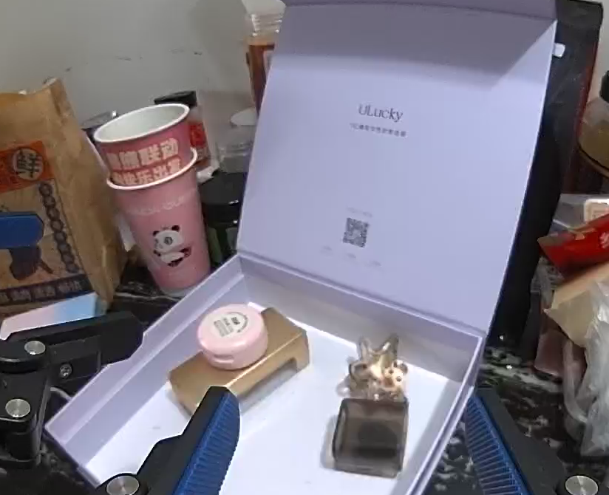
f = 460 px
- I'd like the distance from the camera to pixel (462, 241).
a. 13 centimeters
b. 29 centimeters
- b
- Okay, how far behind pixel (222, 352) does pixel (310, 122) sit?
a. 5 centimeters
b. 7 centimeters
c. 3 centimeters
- a
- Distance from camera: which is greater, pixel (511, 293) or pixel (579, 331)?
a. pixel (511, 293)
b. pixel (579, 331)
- a
